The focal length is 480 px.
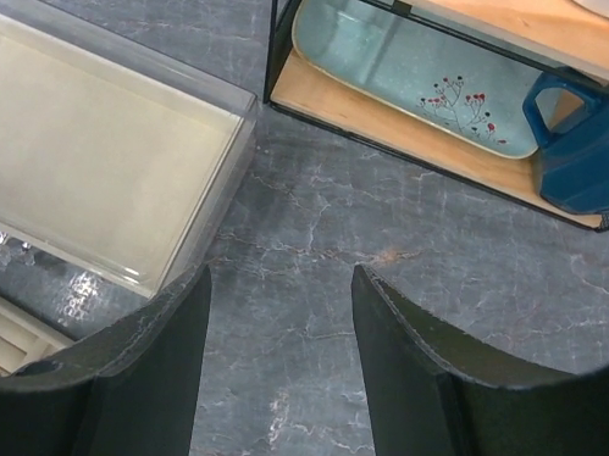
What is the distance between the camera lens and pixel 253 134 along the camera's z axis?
1.094 ft

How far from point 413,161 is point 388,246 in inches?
2.96

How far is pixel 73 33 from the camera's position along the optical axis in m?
0.30

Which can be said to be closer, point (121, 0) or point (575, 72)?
point (575, 72)

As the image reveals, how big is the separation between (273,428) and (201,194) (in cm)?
17.9

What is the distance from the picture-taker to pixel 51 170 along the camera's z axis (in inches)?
12.69

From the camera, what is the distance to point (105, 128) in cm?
33.2

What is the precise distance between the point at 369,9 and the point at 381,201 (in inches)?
6.49

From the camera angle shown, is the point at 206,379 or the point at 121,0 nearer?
the point at 206,379

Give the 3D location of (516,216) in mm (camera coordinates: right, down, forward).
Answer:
(175, -10, 399)

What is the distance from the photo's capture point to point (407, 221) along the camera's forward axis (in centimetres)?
38.8

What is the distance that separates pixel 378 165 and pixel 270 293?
0.14 meters

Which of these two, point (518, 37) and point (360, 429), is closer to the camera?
point (518, 37)

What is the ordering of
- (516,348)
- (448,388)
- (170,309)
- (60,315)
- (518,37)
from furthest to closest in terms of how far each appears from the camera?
(516,348), (60,315), (518,37), (170,309), (448,388)

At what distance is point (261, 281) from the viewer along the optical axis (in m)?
0.36

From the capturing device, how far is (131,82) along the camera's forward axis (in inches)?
12.85

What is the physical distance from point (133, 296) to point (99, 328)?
0.107 feet

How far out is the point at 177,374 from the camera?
10.3 centimetres

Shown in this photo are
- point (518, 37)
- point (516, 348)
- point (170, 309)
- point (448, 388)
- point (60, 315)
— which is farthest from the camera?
point (516, 348)

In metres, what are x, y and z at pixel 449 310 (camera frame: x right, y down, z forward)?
(0.112, 0.063, 0.376)

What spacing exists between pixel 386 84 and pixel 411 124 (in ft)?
0.13

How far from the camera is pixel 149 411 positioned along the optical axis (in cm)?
8.3

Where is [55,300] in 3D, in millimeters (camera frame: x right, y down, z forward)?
(-183, 53, 345)
